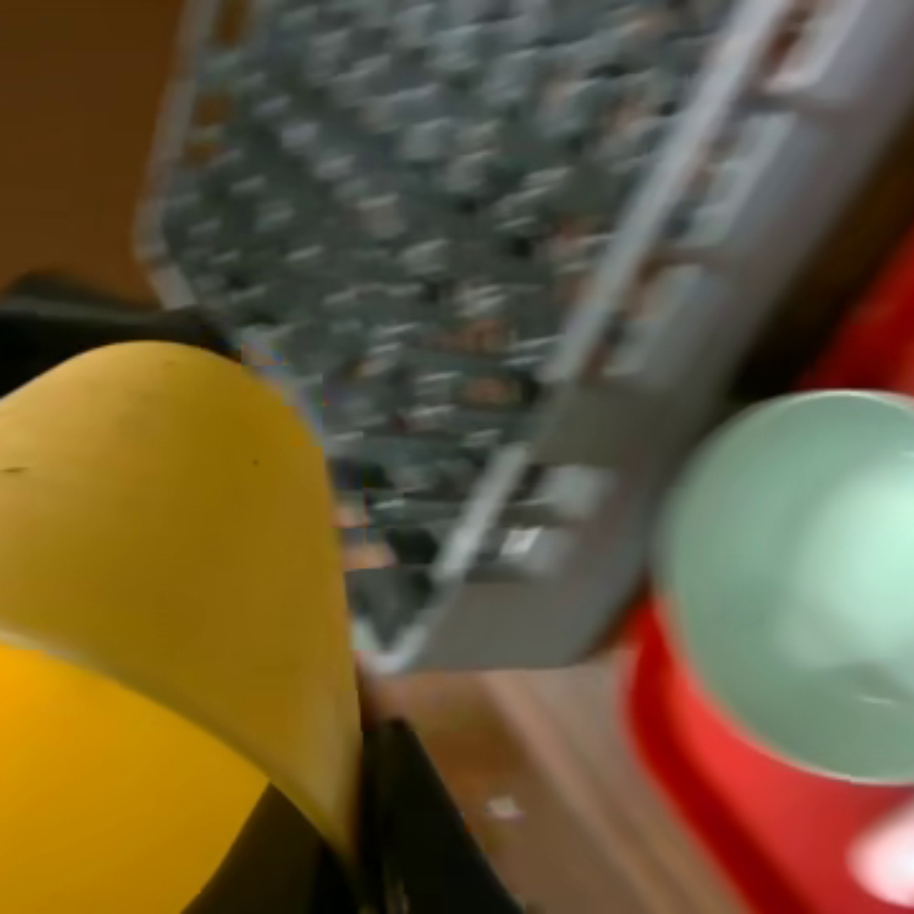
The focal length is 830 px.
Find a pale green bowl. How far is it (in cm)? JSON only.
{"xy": [867, 572], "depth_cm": 28.8}
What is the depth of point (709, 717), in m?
0.34
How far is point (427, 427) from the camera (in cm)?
45.9
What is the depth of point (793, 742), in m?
0.27
